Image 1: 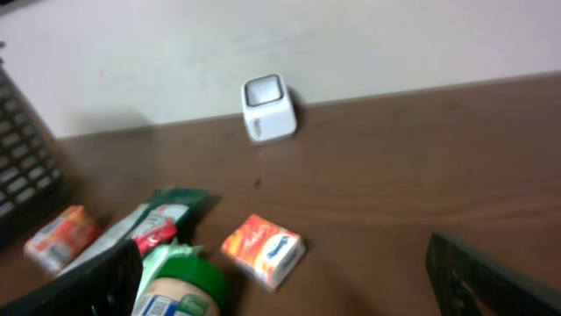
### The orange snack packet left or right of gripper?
left

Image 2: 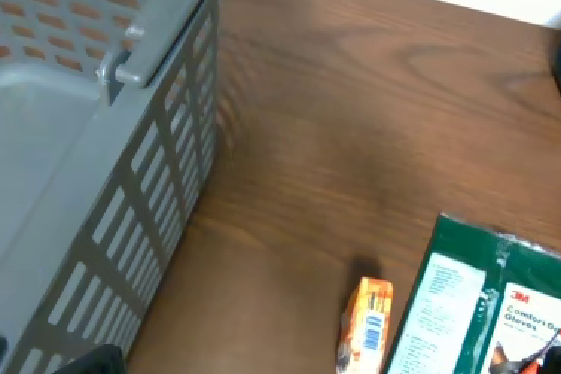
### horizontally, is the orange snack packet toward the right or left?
right

